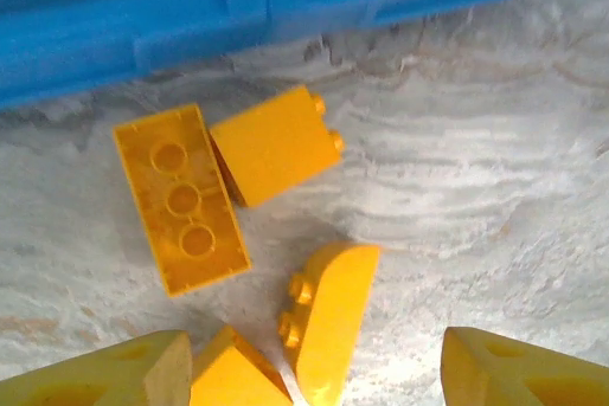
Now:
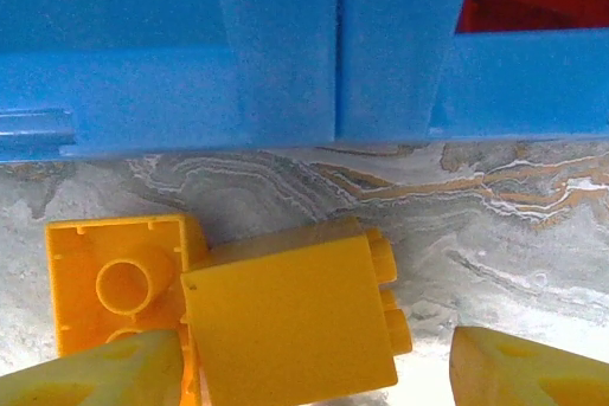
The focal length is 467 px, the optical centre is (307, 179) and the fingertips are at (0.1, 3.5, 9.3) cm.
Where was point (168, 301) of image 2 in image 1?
[198, 160]
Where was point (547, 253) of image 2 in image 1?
[402, 101]
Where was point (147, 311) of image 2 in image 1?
[187, 168]
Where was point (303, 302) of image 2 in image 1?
[282, 128]
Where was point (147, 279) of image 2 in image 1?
[183, 151]
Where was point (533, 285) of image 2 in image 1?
[400, 121]
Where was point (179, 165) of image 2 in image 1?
[173, 93]
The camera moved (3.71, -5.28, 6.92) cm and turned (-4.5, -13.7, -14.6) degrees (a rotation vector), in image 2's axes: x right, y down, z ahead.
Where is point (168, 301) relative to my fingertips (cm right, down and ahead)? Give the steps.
Match in image 1: (198, 160)
Lens distortion: small
Without the rotation = (198, 160) rotated by (4.5, 13.7, 14.6) degrees = (323, 112)
Parallax in y = 112 - 301 = -189 px
Pixels from centre = 112 - 179 = -67 px
Depth = (focal length × move down - pixels from centre × move ahead) / parallax = (467 × (-5.28) - (-67) × 6.92) / (-189) = (-2465.76 - (-463.64)) / (-189) = -2002.12 / (-189) = 10.6 cm
Right of the camera = (x - centre x) × depth / focal length = (168 - 307) × 10.6 / 467 = -3.2 cm
Down from the camera = (y - centre y) × depth / focal length = (301 - 179) × 10.6 / 467 = 2.8 cm
Offset = (right, down, depth) - fingertips = (-3.2, 2.8, 10.6) - (0.1, 3.5, 9.3) = (-3.3, -0.7, 1.3) cm
Would the fingertips close on that exact spot? maybe
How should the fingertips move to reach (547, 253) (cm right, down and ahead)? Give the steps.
Match in image 1: (402, 101)
Lens distortion: small
Without the rotation = (402, 101) rotated by (4.5, 13.7, 14.6) degrees = (552, 99)
Parallax in y = 99 - 253 = -154 px
Pixels from centre = 99 - 179 = -80 px
Depth = (focal length × move down - pixels from centre × move ahead) / parallax = (467 × (-5.28) - (-80) × 6.92) / (-154) = (-2465.76 - (-553.6)) / (-154) = -1912.16 / (-154) = 12.4 cm
Right of the camera = (x - centre x) × depth / focal length = (547 - 307) × 12.4 / 467 = 6.4 cm
Down from the camera = (y - centre y) × depth / focal length = (253 - 179) × 12.4 / 467 = 2.0 cm
Offset = (right, down, depth) - fingertips = (6.4, 2.0, 12.4) - (0.1, 3.5, 9.3) = (6.3, -1.5, 3.1) cm
Would the fingertips close on that exact spot? no
